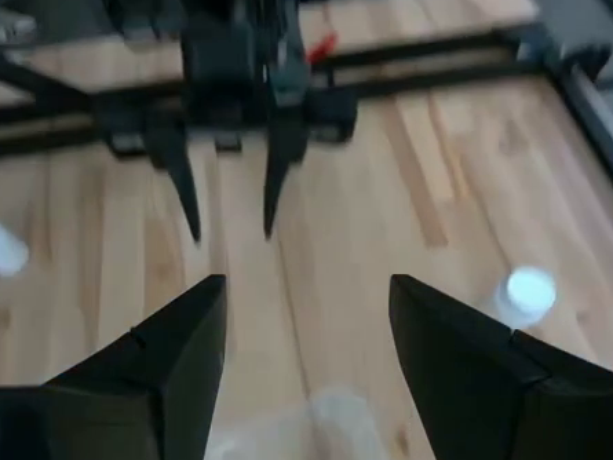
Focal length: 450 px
Give me the direct distance from the point at (x=323, y=283) to the point at (x=495, y=161). Give it in cm. Round it. Write numbers in words.
Twenty-four centimetres
depth of the point at (x=550, y=54)
Give it in cm. Round it. Write numbers in words.
Fifty-five centimetres
Which of the point at (x=525, y=358) or the point at (x=495, y=161) is the shorter distance from the camera?
The point at (x=525, y=358)
What's the camera depth reading for the point at (x=586, y=232)? Give it in cm. Round it. Write numbers in words.
Forty-seven centimetres
Can you tell if the point at (x=236, y=310) is closer to the camera than the point at (x=42, y=36)? Yes or no?
Yes
Find the distance between the point at (x=42, y=36) and the point at (x=236, y=310). Give it in cm. Round it. Write numbers in words.
One hundred eighty-eight centimetres
